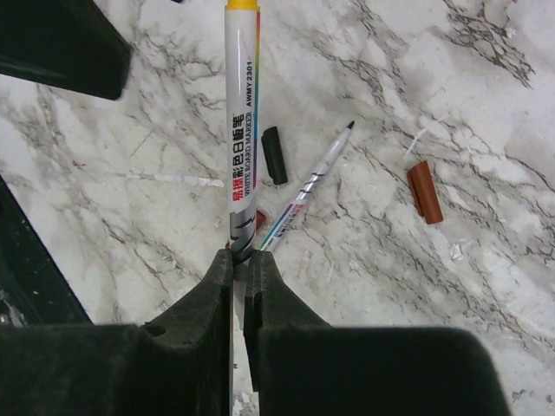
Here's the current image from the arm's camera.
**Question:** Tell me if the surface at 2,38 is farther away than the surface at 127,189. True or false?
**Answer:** false

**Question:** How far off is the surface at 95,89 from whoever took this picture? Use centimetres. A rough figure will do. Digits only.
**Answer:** 9

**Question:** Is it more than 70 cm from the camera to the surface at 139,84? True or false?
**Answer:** false

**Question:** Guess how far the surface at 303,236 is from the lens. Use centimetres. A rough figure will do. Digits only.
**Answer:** 28

